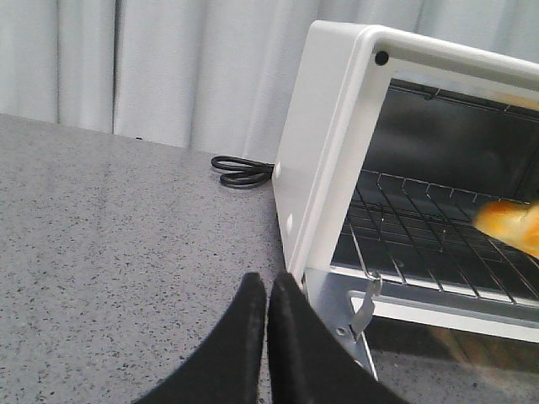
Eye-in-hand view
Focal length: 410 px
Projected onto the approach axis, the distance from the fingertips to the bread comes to 17.3 centimeters.
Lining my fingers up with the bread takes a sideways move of 17.5 centimeters right.
